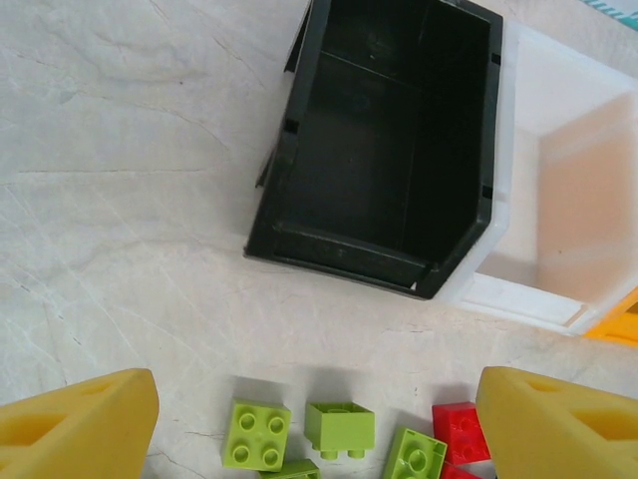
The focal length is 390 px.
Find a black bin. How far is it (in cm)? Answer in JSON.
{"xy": [389, 150], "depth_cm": 29.1}
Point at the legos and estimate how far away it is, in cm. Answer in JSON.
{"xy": [259, 436], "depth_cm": 20.8}
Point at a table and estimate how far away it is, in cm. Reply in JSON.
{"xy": [120, 150], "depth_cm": 23.6}
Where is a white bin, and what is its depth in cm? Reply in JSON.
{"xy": [567, 181], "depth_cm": 30.5}
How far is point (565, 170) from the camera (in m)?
0.310
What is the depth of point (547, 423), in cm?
6.7
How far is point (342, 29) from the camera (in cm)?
27.2
